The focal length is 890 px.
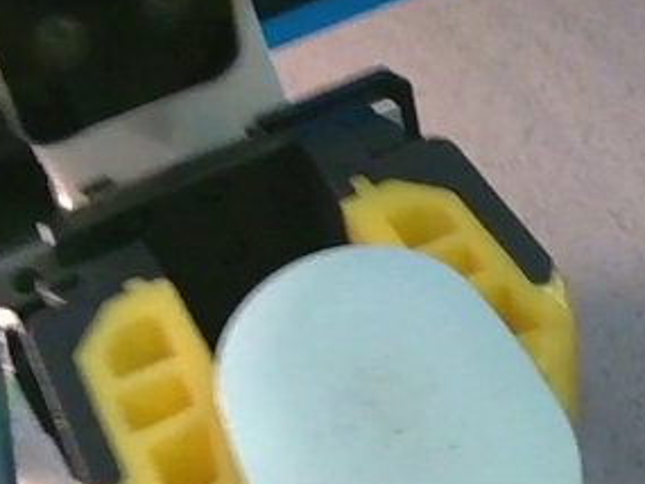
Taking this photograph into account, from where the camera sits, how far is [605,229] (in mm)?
527

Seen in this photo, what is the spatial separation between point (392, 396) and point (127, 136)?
8.8 centimetres

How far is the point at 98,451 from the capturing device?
13.3 cm

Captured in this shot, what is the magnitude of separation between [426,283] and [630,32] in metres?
0.594

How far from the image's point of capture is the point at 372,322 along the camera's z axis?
125mm

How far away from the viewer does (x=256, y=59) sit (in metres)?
0.186

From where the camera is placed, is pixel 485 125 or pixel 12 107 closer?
pixel 12 107

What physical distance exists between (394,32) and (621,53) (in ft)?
0.594

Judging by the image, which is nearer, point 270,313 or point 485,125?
point 270,313

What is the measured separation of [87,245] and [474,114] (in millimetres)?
496

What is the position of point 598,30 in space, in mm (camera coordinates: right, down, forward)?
(207, -159, 671)

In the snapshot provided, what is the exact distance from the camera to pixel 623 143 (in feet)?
1.891

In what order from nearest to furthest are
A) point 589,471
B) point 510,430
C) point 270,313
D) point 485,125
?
1. point 510,430
2. point 270,313
3. point 589,471
4. point 485,125

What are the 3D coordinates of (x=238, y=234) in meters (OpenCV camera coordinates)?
(-0.017, -0.002, 0.181)

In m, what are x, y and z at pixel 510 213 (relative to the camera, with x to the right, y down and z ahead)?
(0.033, -0.005, 0.157)

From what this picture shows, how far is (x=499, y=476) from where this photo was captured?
10.5 cm

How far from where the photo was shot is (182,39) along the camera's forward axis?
5.88 inches

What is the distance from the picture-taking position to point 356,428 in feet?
0.372

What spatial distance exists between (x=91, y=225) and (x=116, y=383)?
1.52 inches

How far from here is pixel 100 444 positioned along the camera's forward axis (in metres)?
0.133

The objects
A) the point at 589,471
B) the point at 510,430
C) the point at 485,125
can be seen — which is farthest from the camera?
the point at 485,125
